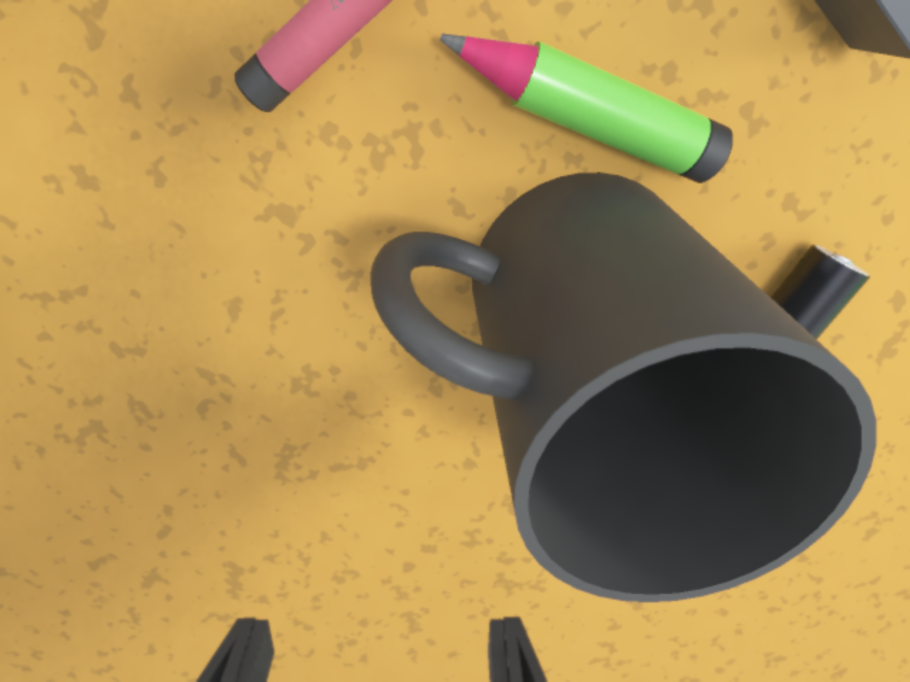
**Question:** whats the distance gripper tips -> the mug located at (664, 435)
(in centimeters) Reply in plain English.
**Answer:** Straight-line range from the fingertips to the mug located at (664, 435): 11.6 centimeters.

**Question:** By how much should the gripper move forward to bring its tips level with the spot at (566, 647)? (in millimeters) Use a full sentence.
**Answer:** The forward distance from the fingertips along the gripper's pointing direction to the spot at (566, 647) is 142 millimeters.

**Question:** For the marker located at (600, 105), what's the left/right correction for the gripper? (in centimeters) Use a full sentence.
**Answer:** To be in line with the marker located at (600, 105), the fingertips should slide 5.5 centimeters right.

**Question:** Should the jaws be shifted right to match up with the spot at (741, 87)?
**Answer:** Yes

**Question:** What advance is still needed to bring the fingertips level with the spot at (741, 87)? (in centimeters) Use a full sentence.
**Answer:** The gripper's remaining advance to be level with the spot at (741, 87) is 13.1 centimeters.

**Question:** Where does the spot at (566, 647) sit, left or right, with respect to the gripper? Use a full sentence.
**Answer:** Measured against the claw, the spot at (566, 647) lies right.

